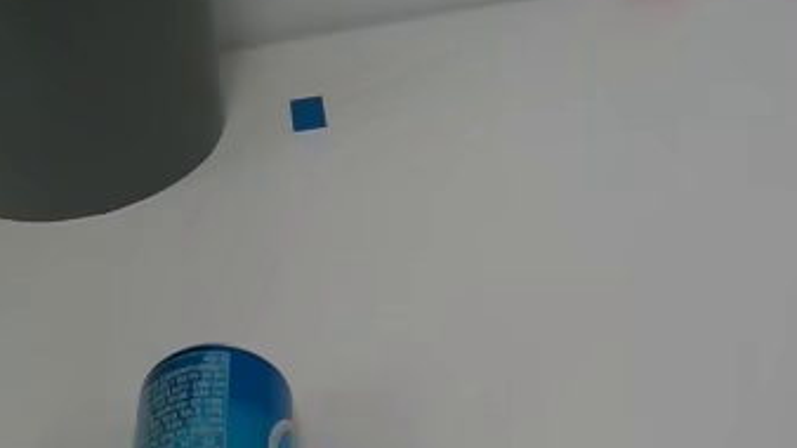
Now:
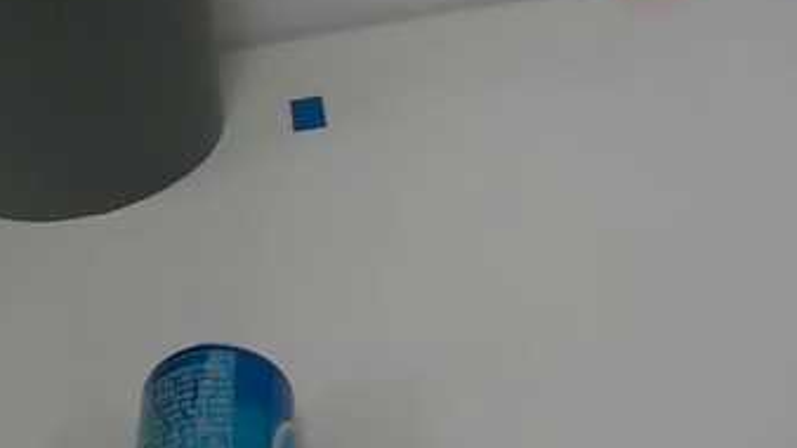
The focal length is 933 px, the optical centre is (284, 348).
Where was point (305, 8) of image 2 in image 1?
[304, 8]
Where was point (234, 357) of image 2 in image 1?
[229, 357]
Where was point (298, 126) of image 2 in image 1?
[297, 125]
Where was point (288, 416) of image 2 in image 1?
[285, 414]
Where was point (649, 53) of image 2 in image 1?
[649, 53]
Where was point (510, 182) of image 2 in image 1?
[509, 182]
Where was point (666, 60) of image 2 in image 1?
[665, 60]
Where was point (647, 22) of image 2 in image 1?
[646, 22]
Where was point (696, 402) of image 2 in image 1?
[694, 402]
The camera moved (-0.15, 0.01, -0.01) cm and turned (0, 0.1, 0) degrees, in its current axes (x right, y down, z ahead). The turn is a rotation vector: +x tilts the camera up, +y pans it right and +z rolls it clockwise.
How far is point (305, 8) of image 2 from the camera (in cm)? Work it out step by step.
Same point in image 1: (304, 8)
Lens distortion: small
Without the rotation = (304, 8) rotated by (0, -0.1, 0) degrees = (302, 8)
Disparity in x = 302 - 305 = -3 px, too small to triangulate
Estimated depth ≈ 60.0 cm
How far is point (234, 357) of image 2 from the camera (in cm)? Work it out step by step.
Same point in image 1: (229, 357)
Lens distortion: small
Without the rotation = (229, 357) rotated by (0, -0.1, 0) degrees = (227, 357)
Disparity in x = 227 - 234 = -7 px, too small to triangulate
Estimated depth ≈ 30.2 cm
